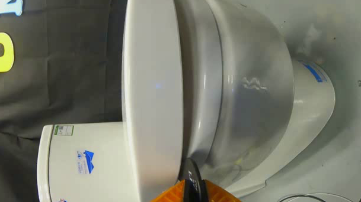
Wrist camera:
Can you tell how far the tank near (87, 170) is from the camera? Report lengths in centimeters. 39.8 centimeters
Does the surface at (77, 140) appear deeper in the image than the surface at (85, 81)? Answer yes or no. No
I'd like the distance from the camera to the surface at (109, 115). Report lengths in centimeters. 111.5 centimeters
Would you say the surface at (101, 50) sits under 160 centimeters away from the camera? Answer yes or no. Yes
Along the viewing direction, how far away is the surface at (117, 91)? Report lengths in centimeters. 104.8 centimeters
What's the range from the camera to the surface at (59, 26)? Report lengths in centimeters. 74.9 centimeters
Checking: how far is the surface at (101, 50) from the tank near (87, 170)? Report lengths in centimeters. 70.1 centimeters
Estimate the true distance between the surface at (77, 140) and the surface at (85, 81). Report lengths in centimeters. 60.1 centimeters
